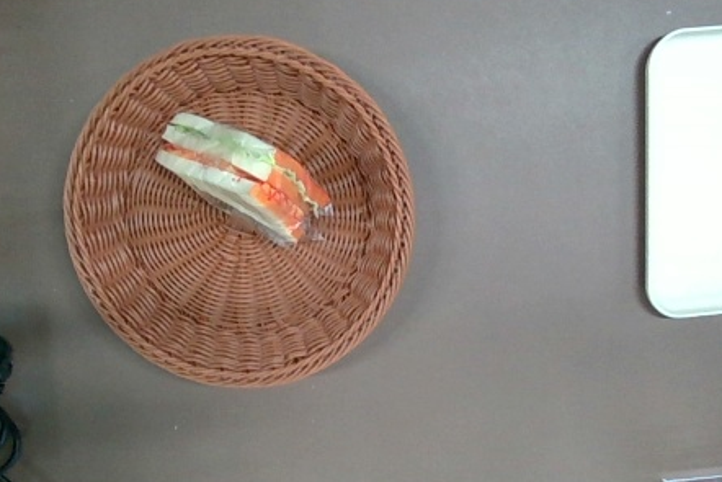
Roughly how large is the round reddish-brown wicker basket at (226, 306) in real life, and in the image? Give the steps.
Physical size ≈ 29.3 cm
Opposite edges: (239, 36), (239, 384)
Size in the image = 384 − 36 = 348 px
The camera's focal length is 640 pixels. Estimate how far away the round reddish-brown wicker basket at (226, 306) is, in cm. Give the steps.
Distance from the camera = focal length × physical size / size in the image = 640 × 29.3 / 348 = 53.9 cm
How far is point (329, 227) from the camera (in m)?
0.582
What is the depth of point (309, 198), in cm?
50.4
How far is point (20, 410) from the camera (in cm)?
61.4
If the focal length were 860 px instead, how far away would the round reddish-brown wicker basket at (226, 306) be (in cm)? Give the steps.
Distance from the camera = focal length × physical size / size in the image = 860 × 29.3 / 348 = 72.4 cm
